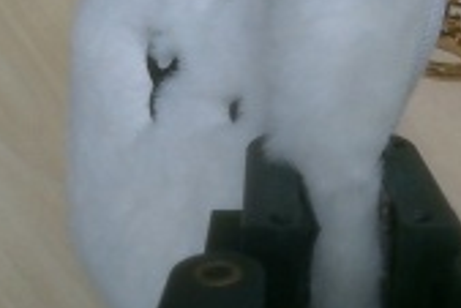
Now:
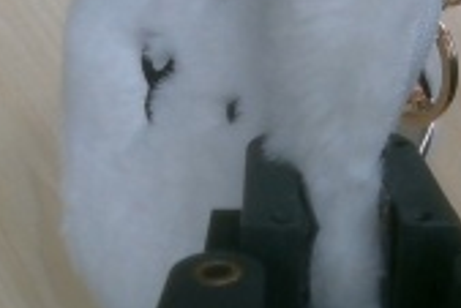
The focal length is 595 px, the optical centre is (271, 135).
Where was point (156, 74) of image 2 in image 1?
moved
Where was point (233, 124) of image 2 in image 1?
moved
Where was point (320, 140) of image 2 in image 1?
moved
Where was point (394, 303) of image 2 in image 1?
on the gripper
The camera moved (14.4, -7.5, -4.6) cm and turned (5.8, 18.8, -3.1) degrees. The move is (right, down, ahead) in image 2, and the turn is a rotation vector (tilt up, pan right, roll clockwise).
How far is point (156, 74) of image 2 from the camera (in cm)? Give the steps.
Match in image 1: it moved, so can't triangulate
Estimated depth ≈ 13.4 cm
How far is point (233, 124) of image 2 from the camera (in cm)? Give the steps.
Match in image 1: it moved, so can't triangulate
Estimated depth ≈ 11.9 cm
